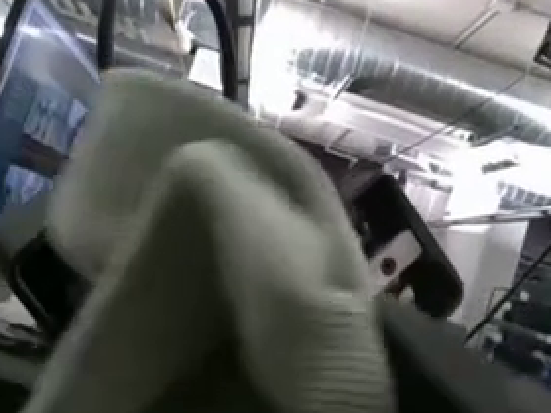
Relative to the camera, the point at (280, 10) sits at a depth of 4.2 metres.
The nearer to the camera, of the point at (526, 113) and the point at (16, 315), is the point at (16, 315).
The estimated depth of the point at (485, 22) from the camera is 3.9 metres.
